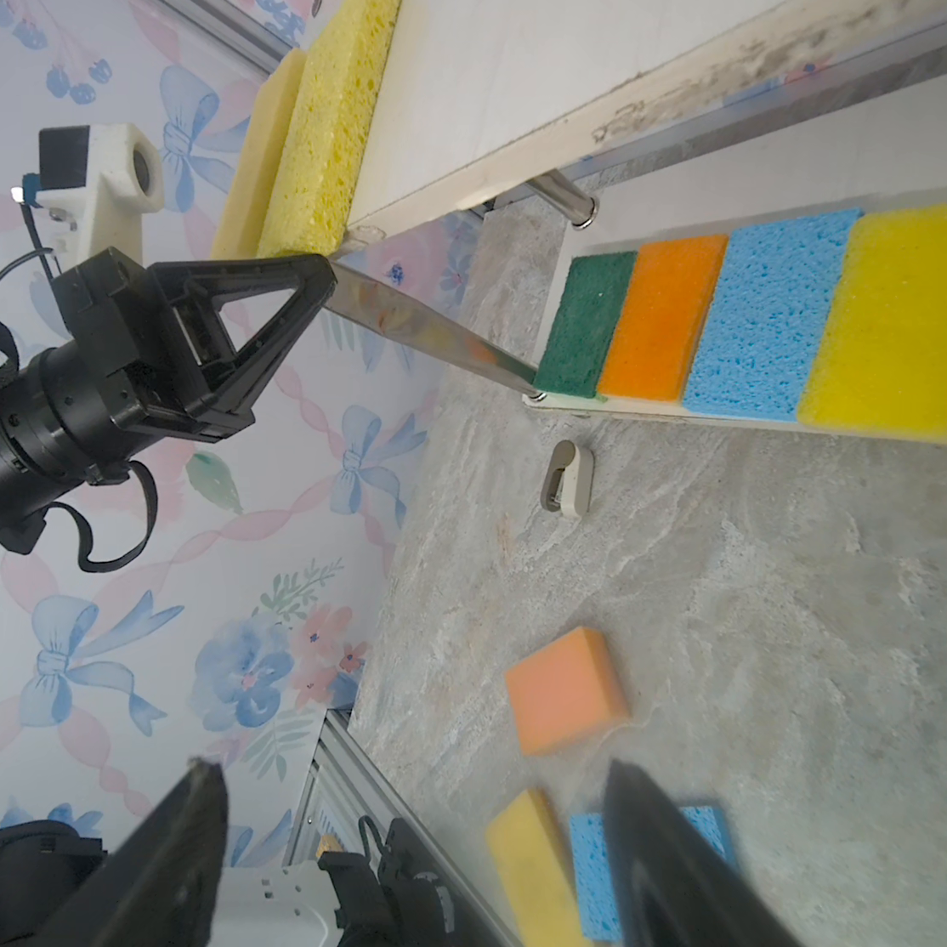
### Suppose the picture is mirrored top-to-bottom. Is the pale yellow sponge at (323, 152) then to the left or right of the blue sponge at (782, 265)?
left

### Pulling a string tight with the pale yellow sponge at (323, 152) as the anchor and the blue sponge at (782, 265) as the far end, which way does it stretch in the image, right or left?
right

